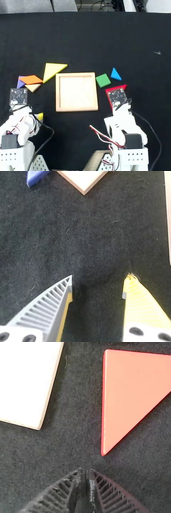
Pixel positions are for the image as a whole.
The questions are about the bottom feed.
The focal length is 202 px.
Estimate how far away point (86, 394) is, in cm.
14.0
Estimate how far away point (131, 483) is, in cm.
13.5
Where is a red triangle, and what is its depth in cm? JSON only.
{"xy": [136, 391], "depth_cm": 13.5}
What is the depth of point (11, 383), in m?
0.133
